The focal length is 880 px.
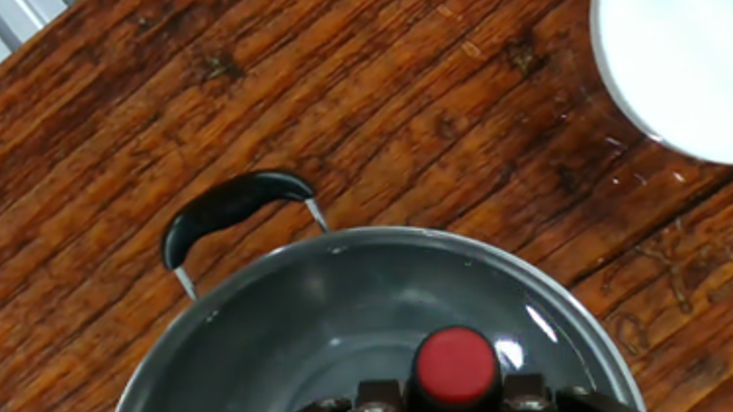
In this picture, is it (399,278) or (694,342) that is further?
(694,342)

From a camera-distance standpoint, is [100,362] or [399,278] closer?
[399,278]

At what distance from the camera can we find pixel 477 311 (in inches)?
19.38

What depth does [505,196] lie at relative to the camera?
520 millimetres

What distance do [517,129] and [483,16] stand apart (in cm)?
7.0

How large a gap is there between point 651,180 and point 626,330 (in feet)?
0.305

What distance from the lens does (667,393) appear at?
532 mm

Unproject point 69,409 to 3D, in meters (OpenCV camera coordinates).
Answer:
(-0.168, 0.115, 0.532)

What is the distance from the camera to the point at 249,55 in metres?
0.513

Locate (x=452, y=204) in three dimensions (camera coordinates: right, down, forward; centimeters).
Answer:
(5.1, -0.1, 52.1)

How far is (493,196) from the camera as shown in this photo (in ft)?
1.708

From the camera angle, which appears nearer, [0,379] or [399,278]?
[399,278]

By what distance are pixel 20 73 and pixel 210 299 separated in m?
0.181

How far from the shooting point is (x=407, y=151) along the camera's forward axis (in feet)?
1.700

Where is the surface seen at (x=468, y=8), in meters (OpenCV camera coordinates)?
(0.059, -0.116, 0.510)

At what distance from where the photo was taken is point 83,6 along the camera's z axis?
51.0 centimetres

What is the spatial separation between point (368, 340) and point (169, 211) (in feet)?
0.445

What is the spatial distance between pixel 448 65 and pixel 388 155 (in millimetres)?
64

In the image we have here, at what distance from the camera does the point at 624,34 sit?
49.7cm

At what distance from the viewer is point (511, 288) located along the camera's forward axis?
0.464 m

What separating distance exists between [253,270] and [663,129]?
225 millimetres
